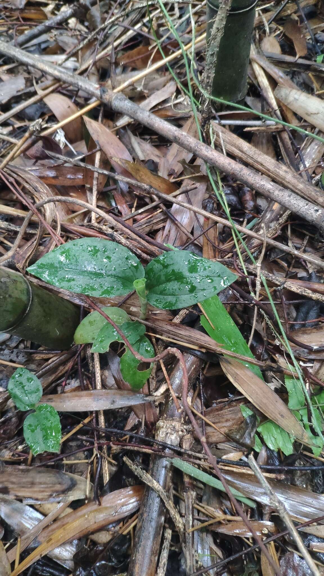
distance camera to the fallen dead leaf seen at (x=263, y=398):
290 mm.
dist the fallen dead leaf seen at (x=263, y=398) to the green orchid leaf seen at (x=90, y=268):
170 mm.
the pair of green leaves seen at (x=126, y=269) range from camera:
275 mm.
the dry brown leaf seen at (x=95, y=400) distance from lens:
306 mm.
